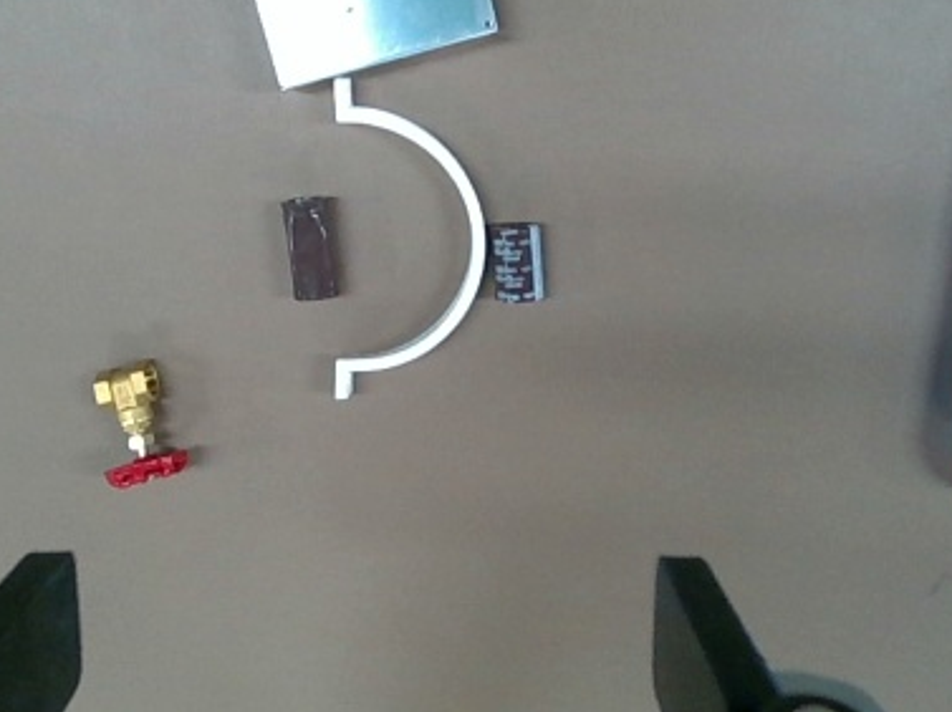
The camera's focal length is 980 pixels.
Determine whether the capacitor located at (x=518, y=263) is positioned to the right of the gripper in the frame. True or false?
True
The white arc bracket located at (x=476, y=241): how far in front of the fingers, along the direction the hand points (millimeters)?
~435 mm
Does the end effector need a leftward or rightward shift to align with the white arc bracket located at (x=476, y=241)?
Right
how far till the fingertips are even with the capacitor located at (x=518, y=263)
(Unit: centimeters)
~43.8 cm
